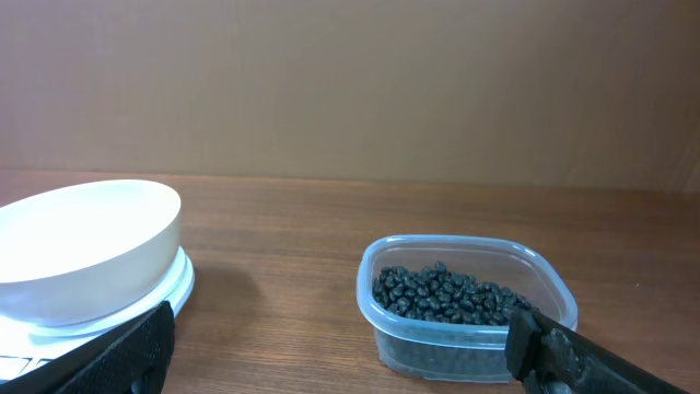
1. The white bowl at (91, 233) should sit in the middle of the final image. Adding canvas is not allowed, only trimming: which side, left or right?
Right
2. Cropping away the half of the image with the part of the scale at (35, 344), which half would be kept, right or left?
Right
